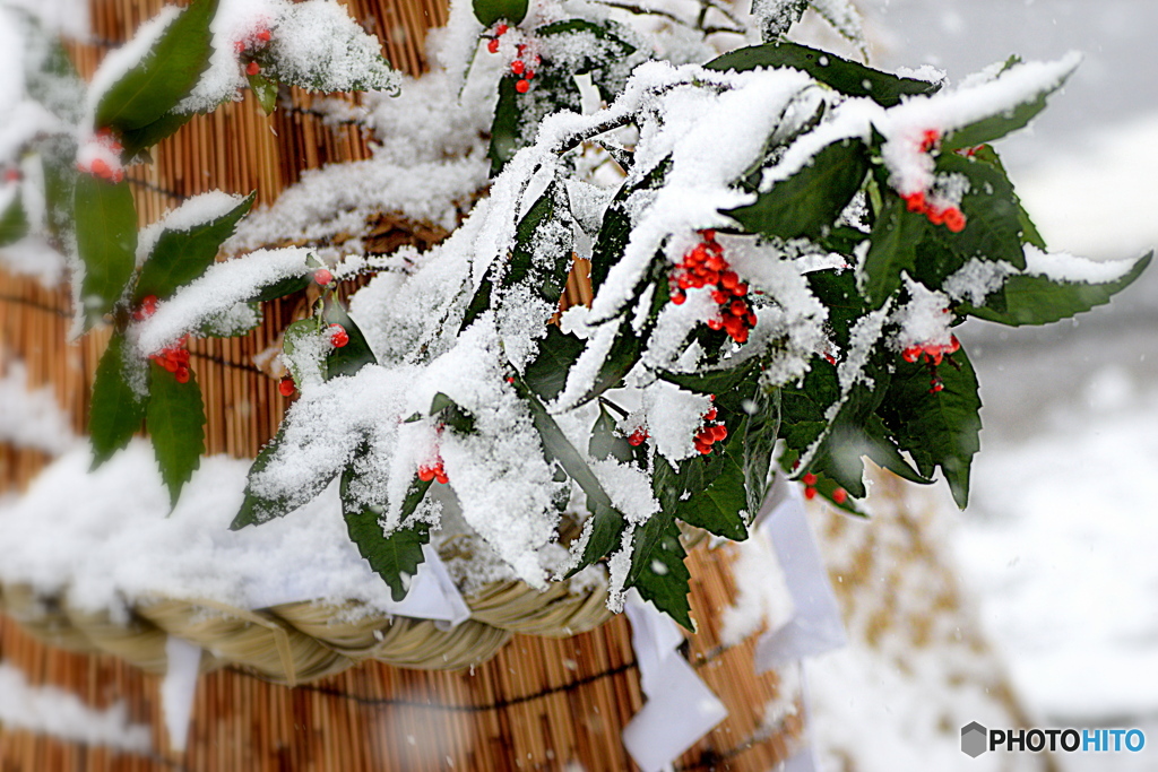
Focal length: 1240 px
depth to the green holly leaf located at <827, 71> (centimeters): 64.0
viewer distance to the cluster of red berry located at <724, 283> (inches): 24.2
